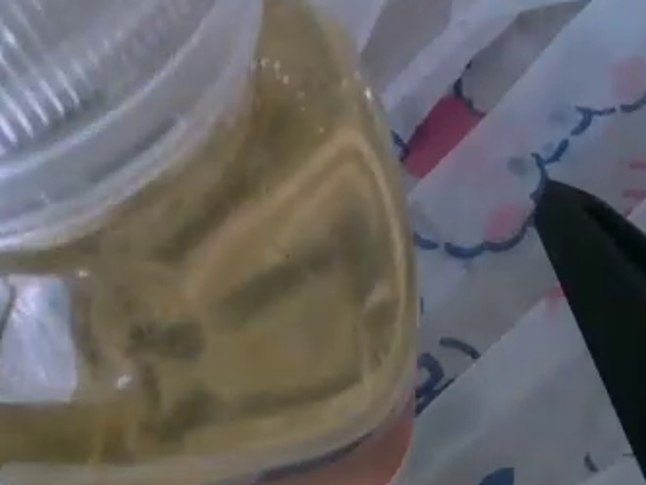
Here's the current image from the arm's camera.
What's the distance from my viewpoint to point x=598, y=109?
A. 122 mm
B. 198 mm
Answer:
B
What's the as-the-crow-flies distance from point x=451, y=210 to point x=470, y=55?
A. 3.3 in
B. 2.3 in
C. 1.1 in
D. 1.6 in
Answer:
B
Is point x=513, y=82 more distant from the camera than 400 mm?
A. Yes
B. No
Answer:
B
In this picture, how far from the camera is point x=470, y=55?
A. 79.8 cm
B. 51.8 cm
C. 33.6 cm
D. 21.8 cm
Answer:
D
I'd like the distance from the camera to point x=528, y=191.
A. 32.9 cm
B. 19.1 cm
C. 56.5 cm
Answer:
B
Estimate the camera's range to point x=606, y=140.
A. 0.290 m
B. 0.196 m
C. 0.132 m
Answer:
B
